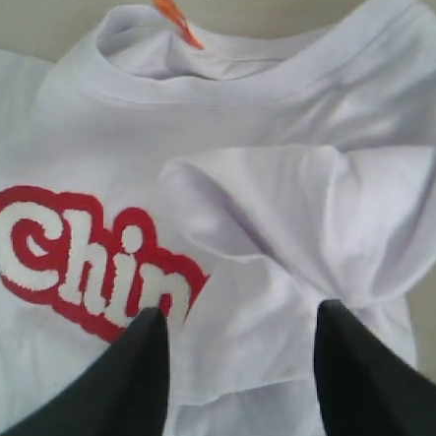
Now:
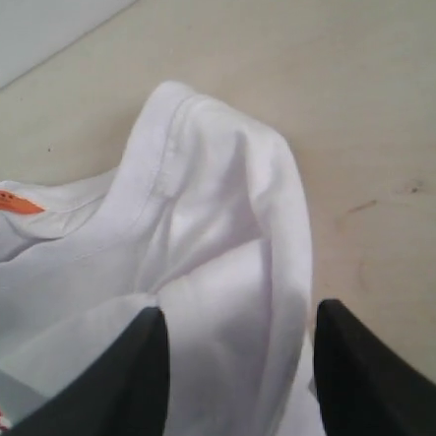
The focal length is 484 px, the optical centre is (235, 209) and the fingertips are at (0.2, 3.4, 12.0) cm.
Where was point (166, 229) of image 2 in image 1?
[325, 110]
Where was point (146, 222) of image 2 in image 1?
[303, 97]
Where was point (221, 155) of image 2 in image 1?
[426, 66]
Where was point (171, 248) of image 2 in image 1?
[325, 128]
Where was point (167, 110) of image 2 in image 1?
[398, 7]
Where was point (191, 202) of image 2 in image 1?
[367, 94]
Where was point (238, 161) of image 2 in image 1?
out of view
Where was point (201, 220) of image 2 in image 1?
[364, 115]
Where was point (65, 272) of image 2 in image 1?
[211, 110]
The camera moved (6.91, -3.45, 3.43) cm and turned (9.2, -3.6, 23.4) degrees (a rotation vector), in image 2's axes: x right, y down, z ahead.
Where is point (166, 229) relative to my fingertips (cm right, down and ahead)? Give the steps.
Same point in image 1: (325, 110)
Lens distortion: small
Corrected for the turn = (325, 110) rotated by (-9.2, 3.6, -23.4) degrees = (323, 153)
Parallax in x = 323 - 166 = 157 px
Pixels from centre = 323 - 235 = 88 px
Depth = (focal length × move right - pixels from centre × move ahead) / parallax = (484 × 6.91 - 88 × 3.43) / 157 = (3344.44 - 301.84) / 157 = 3042.6 / 157 = 19.4 cm
Right of the camera = (x - centre x) × depth / focal length = (166 - 235) × 19.4 / 484 = -2.8 cm
Down from the camera = (y - centre y) × depth / focal length = (229 - 209) × 19.4 / 484 = 0.8 cm
Offset = (right, down, depth) - fingertips = (-2.8, 0.8, 19.4) - (0.2, 3.4, 12.0) = (-3.0, -2.6, 7.4) cm
If I closed now, would that point be between the fingertips? no
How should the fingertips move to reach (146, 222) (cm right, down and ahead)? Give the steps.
Same point in image 1: (303, 97)
Lens distortion: small
Corrected for the turn = (303, 97) rotated by (-9.2, 3.6, -23.4) degrees = (297, 151)
Parallax in x = 297 - 146 = 151 px
Pixels from centre = 297 - 235 = 62 px
Depth = (focal length × move right - pixels from centre × move ahead) / parallax = (484 × 6.91 - 62 × 3.43) / 151 = (3344.44 - 212.66) / 151 = 3131.78 / 151 = 20.7 cm
Right of the camera = (x - centre x) × depth / focal length = (146 - 235) × 20.7 / 484 = -3.8 cm
Down from the camera = (y - centre y) × depth / focal length = (222 - 209) × 20.7 / 484 = 0.6 cm
Offset = (right, down, depth) - fingertips = (-3.8, 0.6, 20.7) - (0.2, 3.4, 12.0) = (-4.0, -2.8, 8.7) cm
If I closed now, would that point be between the fingertips? no
